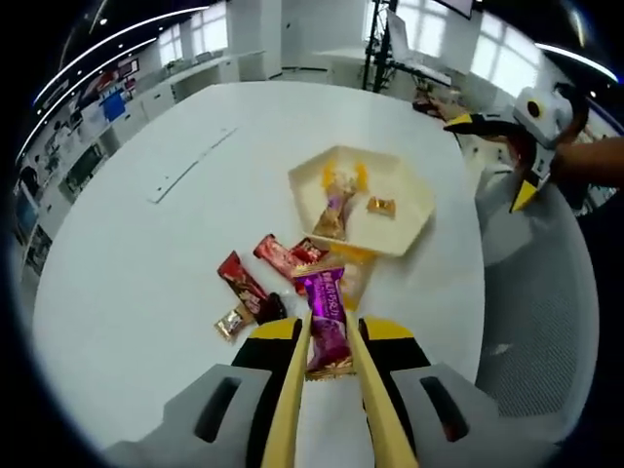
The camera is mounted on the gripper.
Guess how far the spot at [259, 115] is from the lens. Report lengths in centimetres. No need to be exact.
Around 49 cm.

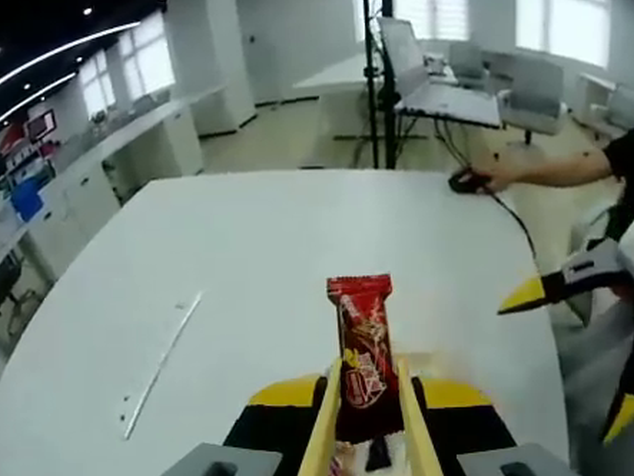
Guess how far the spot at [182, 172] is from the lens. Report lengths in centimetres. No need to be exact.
Around 278 cm.

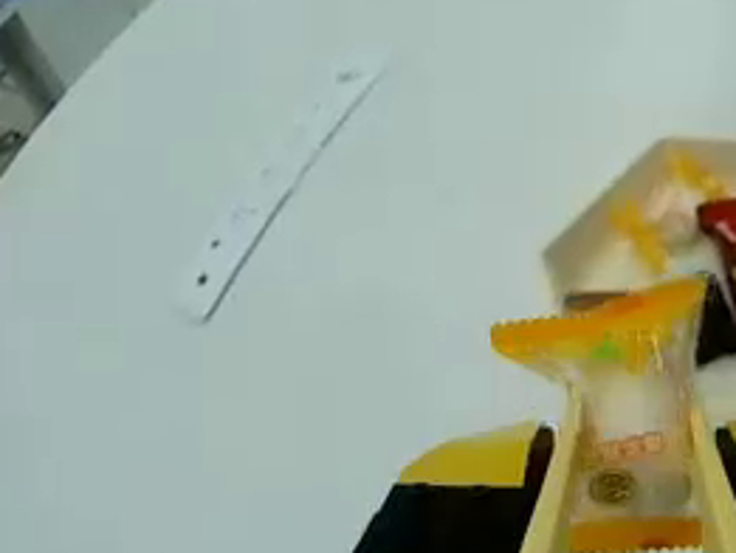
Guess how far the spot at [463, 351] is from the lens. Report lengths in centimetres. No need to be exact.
Around 36 cm.

